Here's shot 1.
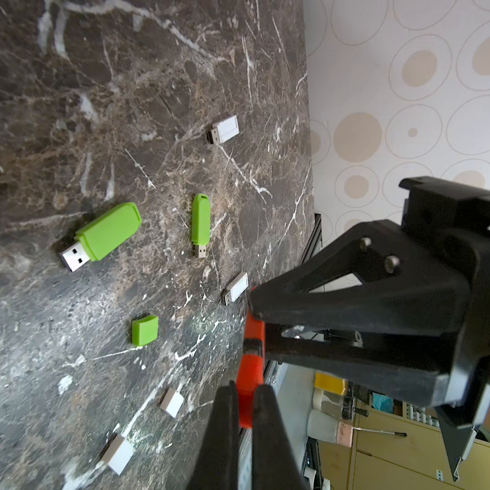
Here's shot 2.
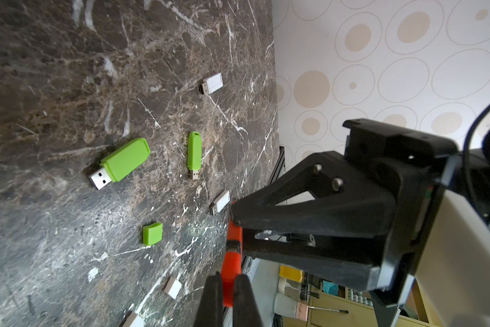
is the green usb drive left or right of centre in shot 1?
left
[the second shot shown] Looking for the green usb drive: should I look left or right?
left
